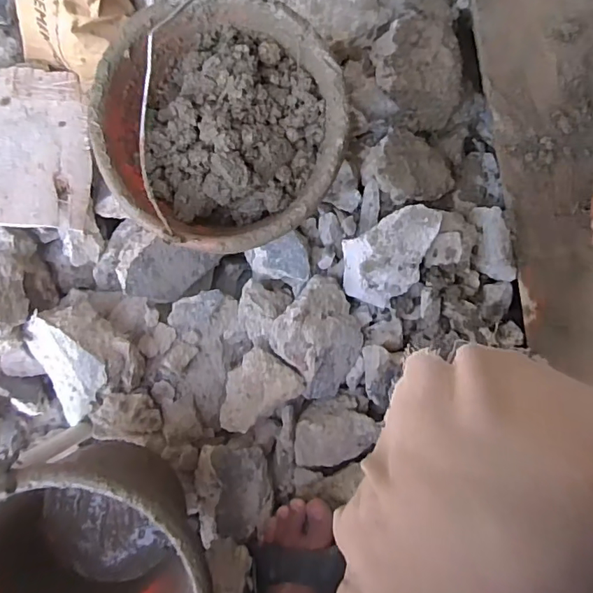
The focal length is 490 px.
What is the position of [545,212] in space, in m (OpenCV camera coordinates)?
(0.312, -0.108, 0.590)

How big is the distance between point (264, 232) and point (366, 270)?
161 millimetres

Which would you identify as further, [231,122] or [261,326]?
[261,326]

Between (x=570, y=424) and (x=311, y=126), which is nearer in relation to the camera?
(x=570, y=424)

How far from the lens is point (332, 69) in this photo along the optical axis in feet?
1.469

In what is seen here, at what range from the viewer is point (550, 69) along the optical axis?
0.562 metres

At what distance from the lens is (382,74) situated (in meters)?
0.607

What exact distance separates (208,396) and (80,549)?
8.61 inches

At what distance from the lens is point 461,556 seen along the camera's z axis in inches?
8.81

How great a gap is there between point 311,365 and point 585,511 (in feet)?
1.264

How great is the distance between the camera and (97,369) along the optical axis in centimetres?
57.2

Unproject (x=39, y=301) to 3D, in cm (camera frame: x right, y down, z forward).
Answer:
(-33.5, 0.3, 65.2)

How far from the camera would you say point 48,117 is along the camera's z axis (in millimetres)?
655

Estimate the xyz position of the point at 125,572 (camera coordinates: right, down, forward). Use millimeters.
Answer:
(-192, 310, 585)

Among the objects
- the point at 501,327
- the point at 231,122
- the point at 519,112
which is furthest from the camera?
the point at 501,327

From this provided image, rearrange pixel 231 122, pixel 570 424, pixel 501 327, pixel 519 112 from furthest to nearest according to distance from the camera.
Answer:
pixel 501 327
pixel 519 112
pixel 231 122
pixel 570 424

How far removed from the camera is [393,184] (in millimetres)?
614

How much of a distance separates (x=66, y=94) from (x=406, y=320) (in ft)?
1.831

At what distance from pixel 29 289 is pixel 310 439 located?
1.325ft

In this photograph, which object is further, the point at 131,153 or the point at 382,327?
the point at 382,327

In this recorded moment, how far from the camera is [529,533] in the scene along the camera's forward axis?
0.209 metres

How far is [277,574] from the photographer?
535 millimetres

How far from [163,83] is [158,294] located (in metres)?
0.255
